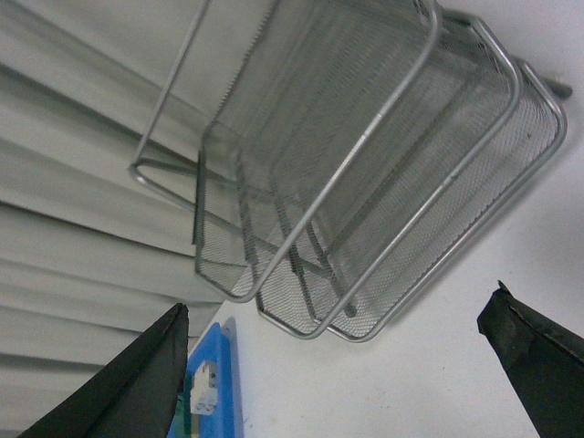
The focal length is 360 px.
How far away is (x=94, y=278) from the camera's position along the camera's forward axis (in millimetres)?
615

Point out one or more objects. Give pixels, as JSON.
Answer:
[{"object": "rack", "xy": [365, 164]}]

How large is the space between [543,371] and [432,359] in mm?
254

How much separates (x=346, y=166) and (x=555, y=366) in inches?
6.65

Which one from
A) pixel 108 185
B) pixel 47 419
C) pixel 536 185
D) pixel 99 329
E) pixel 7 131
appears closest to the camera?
pixel 47 419

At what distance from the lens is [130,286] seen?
2.127 ft

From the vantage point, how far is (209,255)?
1.099 feet

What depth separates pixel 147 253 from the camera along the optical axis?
2.033 feet

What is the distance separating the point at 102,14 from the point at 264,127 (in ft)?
0.779

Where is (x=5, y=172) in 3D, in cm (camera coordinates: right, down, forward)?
(-38.5, -6.9, 48.3)

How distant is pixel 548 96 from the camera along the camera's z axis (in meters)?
0.242

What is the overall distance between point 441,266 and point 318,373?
20.9 centimetres

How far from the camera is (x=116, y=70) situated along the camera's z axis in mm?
452

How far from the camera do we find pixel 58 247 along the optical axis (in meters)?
0.566

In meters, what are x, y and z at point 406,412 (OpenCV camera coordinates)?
(0.099, 0.164, 0.313)

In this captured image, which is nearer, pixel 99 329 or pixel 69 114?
pixel 69 114

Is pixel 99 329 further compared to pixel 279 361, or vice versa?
pixel 99 329

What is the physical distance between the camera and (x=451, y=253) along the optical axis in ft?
0.992
